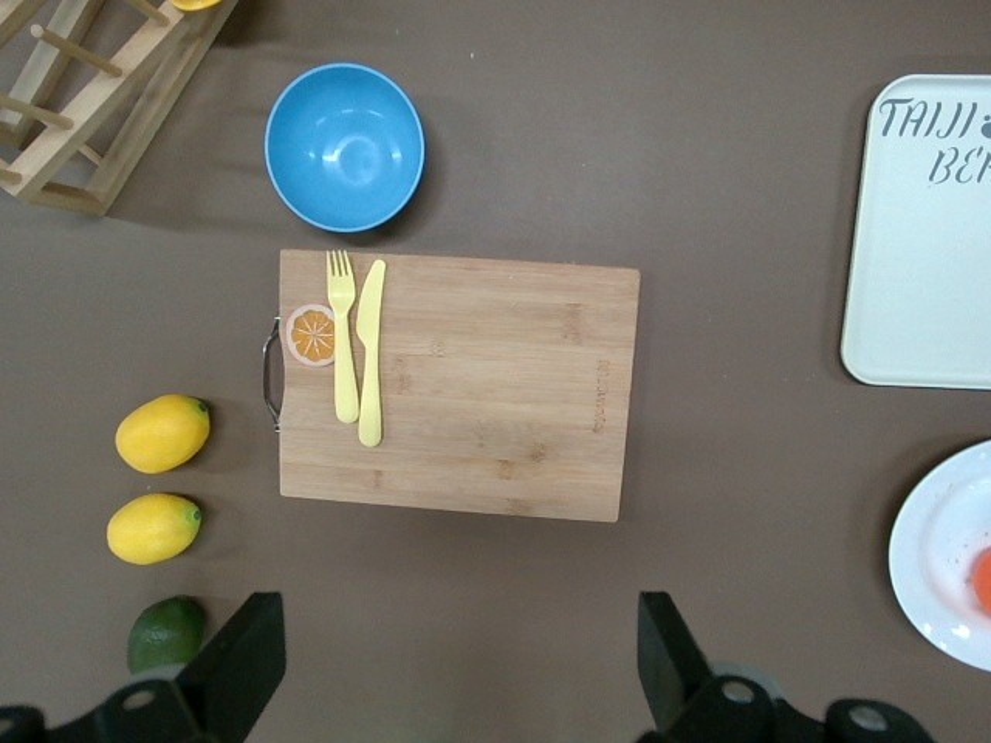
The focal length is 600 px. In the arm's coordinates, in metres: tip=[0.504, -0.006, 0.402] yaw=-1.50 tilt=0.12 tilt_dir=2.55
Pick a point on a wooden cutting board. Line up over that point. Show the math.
Wooden cutting board: at (507, 355)
Going straight down, the gripper lands at: (520, 369)
Gap right in the image: about -0.012 m
Gap up in the image: about 0.013 m
Image right, in the arm's axes = (cos(yaw), sin(yaw)) = (cos(-1.50), sin(-1.50)) = (0.071, -0.997)
Image up, in the arm's axes = (-sin(yaw), cos(yaw)) = (0.997, 0.071)
Move = gap right * image right + gap up * image up = -0.012 * (0.071, -0.997) + 0.013 * (0.997, 0.071) = (0.012, 0.013) m
Target = tip + move = (0.504, -0.006) + (0.012, 0.013) = (0.516, 0.007) m
Distance to move = sqrt(0.012^2 + 0.013^2) = 0.018 m
Lined up already (within 0.02 m)? 0.018 < 0.02, so yes
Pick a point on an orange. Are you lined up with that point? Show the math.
Orange: at (312, 324)
Going straight down, the gripper lands at: (520, 369)
Gap right in the image: about -0.191 m
Gap up in the image: about 0.044 m
Image right, in the arm's axes = (cos(yaw), sin(yaw)) = (cos(-1.50), sin(-1.50)) = (0.071, -0.997)
Image up, in the arm's axes = (-sin(yaw), cos(yaw)) = (0.997, 0.071)
Move = gap right * image right + gap up * image up = -0.191 * (0.071, -0.997) + 0.044 * (0.997, 0.071) = (0.030, 0.194) m
Target = tip + move = (0.504, -0.006) + (0.030, 0.194) = (0.534, 0.188) m
Distance to move = sqrt(0.030^2 + 0.194^2) = 0.196 m
Lined up (within 0.02 m)? 0.196 >= 0.02, so no
